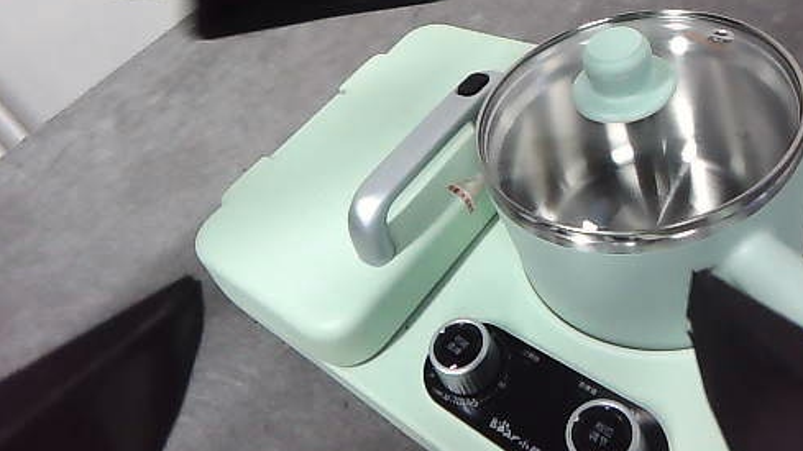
- What distance lies between the lid and the tips of the gripper (centimetres)? Just the number.
= 24.4
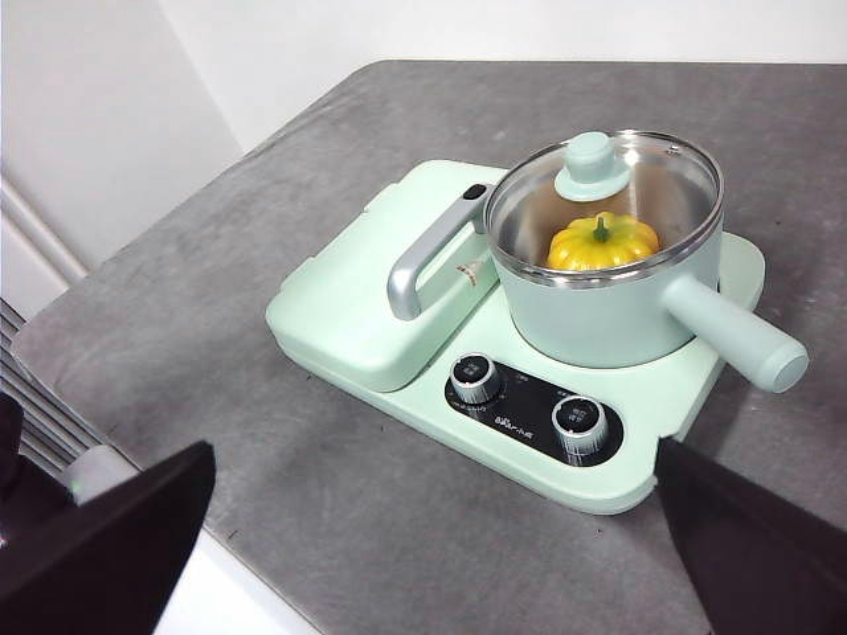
- What distance lies between the yellow pumpkin and the tips of the gripper (centimetres)? Just the number.
= 34.1
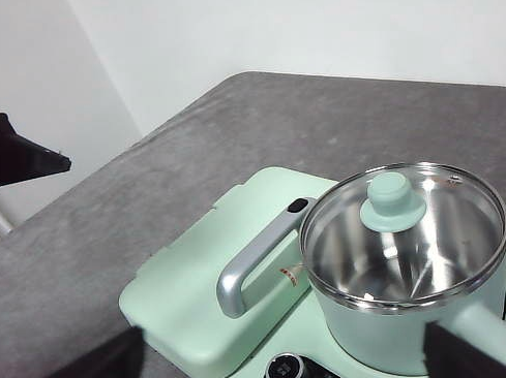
- What distance lies between the lid and the tips of the gripper (centimetres)? Just the number.
= 24.2
